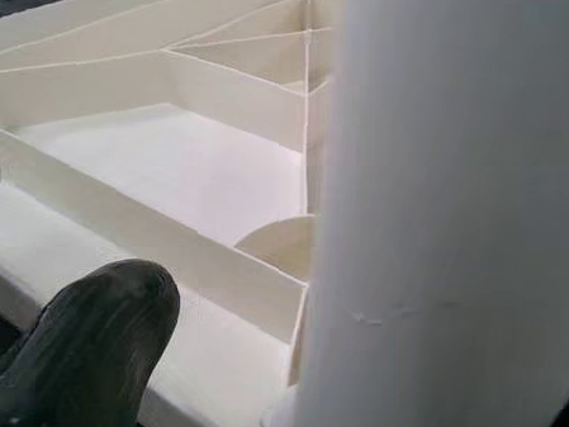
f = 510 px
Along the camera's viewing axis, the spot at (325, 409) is 6 cm out.
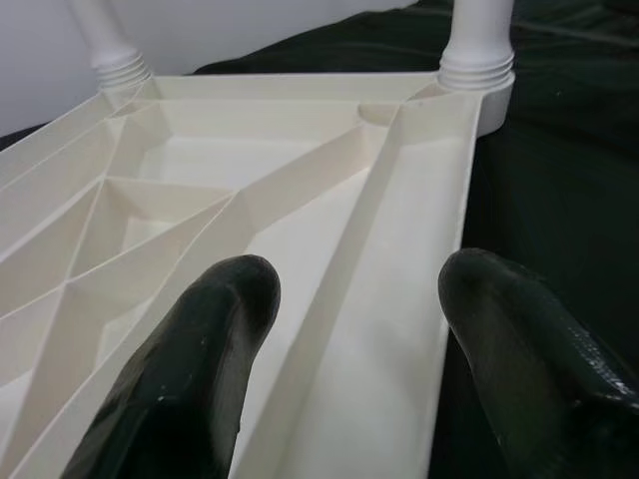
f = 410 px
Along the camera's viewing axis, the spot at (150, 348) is 6 cm out.
